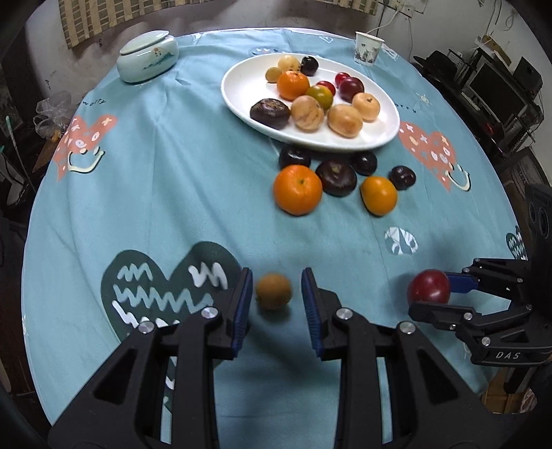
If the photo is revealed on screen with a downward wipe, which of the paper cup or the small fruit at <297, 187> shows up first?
The paper cup

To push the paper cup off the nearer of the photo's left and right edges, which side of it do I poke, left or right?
Left

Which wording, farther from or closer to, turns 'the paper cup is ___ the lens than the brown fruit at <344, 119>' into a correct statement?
Farther from

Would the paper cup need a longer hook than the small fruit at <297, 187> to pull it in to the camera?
Yes

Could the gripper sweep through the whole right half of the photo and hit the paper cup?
Yes

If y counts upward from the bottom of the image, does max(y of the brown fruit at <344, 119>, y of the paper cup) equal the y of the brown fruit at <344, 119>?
No

